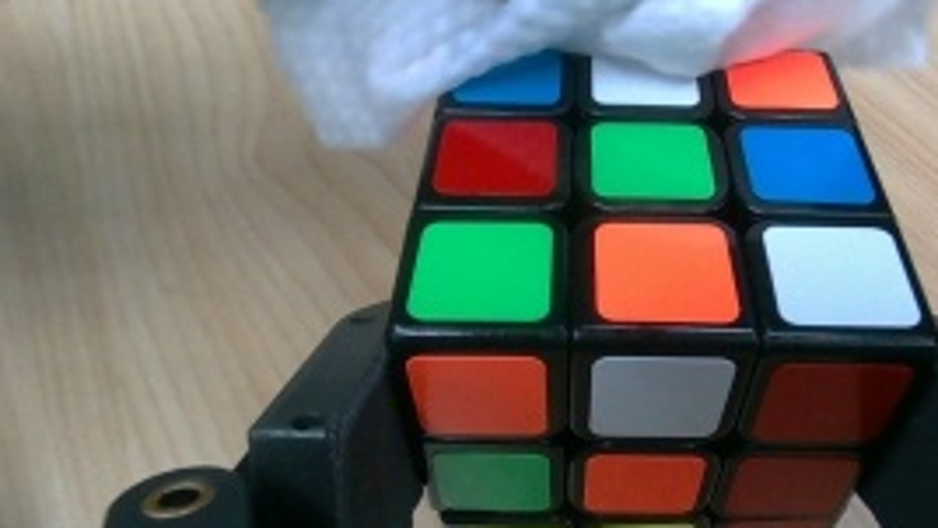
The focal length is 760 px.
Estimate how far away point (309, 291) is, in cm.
19.5
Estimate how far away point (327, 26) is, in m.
0.108
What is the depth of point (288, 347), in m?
0.184
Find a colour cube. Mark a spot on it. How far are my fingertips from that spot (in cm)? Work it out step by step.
Where the fingertips would meet: at (622, 365), depth ≈ 11.2 cm
Colour cube: at (663, 337), depth ≈ 6.8 cm
Forward = object depth − fingertip depth = 6.8 − 11.2 = -4.4 cm
Right of the fingertips ≈ 0.0 cm
Down from the fingertips ≈ -0.5 cm
Straight-line distance = √(forward² + right² + down²) = √((-4.4)² + 0.0² + (-0.5)²) = 4.4 cm
